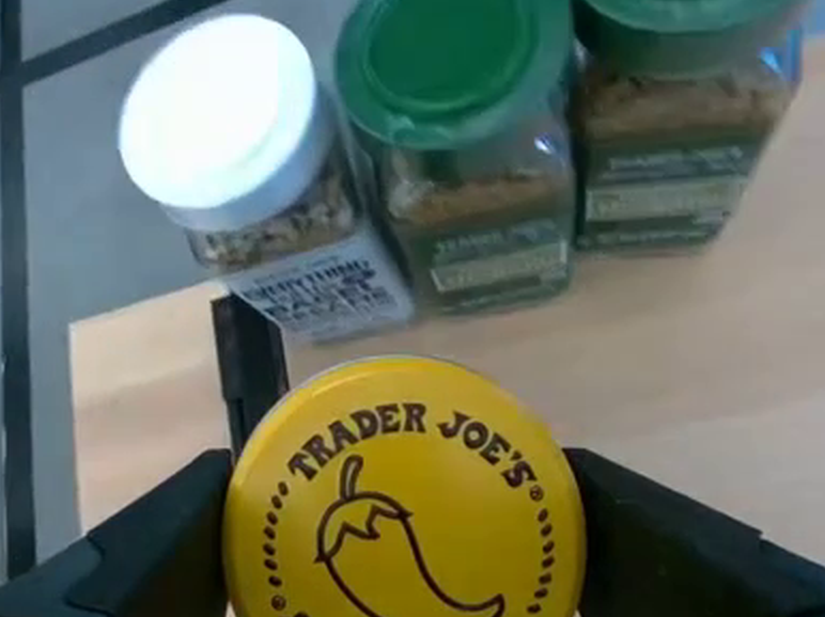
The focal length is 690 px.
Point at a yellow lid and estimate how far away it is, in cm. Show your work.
Pixel: (405, 551)
Edge pixels: (225, 542), (584, 542)
Span in the image = 584 − 225 = 359 px
Real span ≈ 4.5 cm
Distance = focal length × real span / span in the image = 690 × 4.5 / 359 = 8.6 cm
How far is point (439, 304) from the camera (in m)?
0.206
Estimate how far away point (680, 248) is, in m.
0.202
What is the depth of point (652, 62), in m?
0.125
